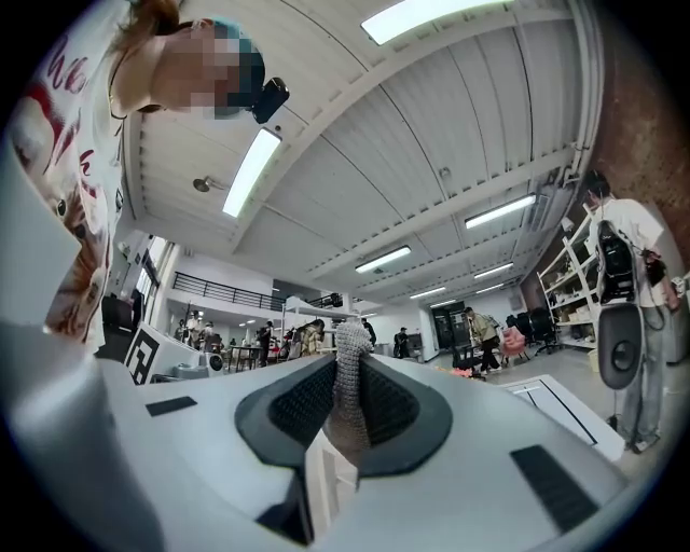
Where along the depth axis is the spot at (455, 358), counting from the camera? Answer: 273 cm
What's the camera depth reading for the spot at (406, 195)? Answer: 220 cm
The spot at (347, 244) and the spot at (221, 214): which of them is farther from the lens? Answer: the spot at (347, 244)
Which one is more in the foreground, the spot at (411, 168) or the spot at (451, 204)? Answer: the spot at (411, 168)
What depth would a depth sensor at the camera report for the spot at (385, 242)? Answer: 295 cm
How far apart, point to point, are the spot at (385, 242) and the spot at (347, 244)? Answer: 78 cm
